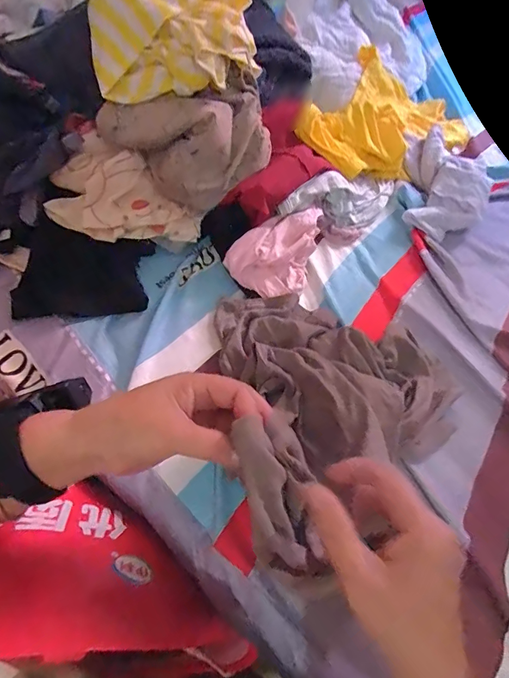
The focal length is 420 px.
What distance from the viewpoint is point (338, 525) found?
0.776 ft

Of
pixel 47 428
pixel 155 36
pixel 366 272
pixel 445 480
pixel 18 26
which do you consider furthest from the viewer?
pixel 18 26

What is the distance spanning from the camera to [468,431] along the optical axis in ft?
1.400

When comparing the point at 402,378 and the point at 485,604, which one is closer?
the point at 485,604

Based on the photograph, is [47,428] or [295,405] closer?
[47,428]

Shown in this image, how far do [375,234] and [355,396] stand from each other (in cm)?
30.9

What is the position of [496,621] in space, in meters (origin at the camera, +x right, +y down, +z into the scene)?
(0.192, 0.225, 0.335)

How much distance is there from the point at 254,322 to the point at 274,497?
0.226 m

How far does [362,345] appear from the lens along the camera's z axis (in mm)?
438

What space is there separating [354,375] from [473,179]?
402 millimetres

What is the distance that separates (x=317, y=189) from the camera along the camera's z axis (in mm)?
525

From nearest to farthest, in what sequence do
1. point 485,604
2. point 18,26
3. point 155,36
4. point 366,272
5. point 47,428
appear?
point 47,428, point 485,604, point 155,36, point 366,272, point 18,26

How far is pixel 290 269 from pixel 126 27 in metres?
0.323

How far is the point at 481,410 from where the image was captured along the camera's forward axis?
1.438 ft

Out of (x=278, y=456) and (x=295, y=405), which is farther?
(x=295, y=405)

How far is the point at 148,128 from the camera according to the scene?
1.549ft

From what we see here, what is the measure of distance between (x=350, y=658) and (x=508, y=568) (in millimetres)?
161

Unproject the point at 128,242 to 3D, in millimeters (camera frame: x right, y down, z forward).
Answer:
(-154, -118, 511)

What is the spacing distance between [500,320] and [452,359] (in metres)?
0.096

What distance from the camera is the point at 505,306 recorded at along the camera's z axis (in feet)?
1.731

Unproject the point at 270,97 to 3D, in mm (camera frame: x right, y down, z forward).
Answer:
(23, -355, 617)

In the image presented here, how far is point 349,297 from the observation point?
1.729ft

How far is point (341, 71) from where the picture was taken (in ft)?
2.216
